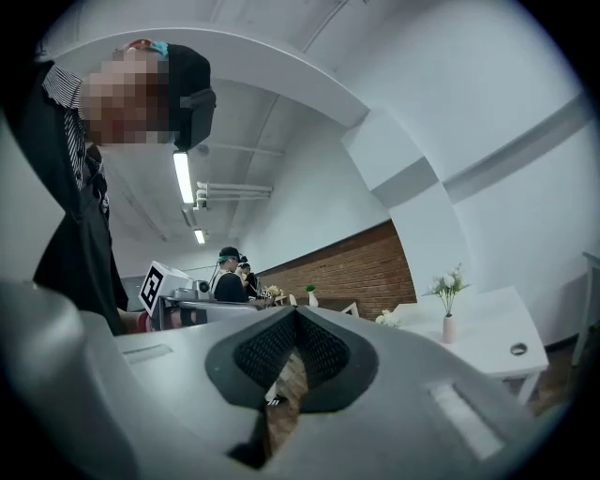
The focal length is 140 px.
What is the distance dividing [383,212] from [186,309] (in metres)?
1.157

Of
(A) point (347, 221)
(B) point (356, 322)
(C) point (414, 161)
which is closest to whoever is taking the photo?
(B) point (356, 322)

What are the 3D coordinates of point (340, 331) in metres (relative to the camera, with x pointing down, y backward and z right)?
(0.052, -0.067, 0.024)

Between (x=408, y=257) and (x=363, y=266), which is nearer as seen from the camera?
(x=408, y=257)

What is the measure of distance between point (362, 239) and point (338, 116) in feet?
3.141

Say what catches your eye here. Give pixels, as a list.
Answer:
- white table [492, 319]
- pale vase [448, 328]

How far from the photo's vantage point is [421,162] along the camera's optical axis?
540 mm

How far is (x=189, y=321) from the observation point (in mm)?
127

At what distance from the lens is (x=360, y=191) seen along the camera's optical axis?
107.9cm

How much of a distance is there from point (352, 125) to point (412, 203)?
0.658 metres

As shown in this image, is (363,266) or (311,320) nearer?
(311,320)

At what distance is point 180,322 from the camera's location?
126 millimetres

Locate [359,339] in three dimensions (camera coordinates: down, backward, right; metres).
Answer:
(0.052, -0.058, 0.031)

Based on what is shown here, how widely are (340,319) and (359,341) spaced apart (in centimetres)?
2.4

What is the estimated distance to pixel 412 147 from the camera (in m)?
0.546

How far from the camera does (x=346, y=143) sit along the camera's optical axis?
854 millimetres

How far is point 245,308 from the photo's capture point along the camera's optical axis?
0.138 m

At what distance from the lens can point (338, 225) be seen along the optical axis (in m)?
1.286
